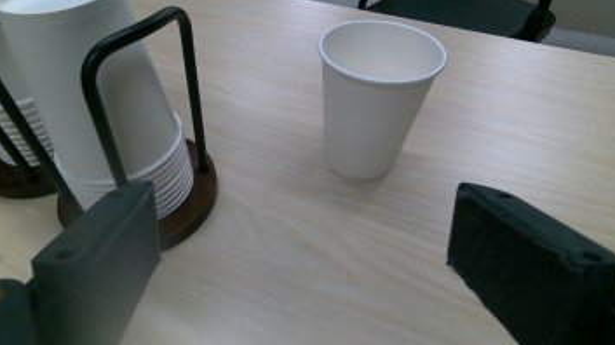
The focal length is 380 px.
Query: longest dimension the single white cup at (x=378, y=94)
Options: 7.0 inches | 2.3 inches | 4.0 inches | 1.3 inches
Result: 4.0 inches
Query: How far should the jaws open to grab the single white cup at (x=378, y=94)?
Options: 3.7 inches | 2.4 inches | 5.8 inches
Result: 2.4 inches
